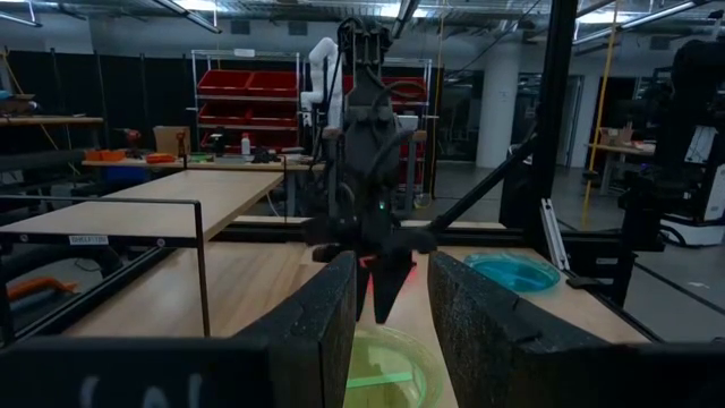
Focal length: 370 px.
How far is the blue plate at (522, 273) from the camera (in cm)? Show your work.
Actual size ≈ 15.1 cm
Edge pixels: (465, 257), (554, 284)
Size in pixels = sqrt((554 - 465)^2 + (284 - 257)^2) = 93 px
Depth = focal length * actual size / size in pixels = 370 * 15.1 / 93 = 60.1 cm
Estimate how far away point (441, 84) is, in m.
4.406
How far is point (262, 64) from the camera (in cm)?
435.2
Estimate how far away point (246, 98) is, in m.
3.967
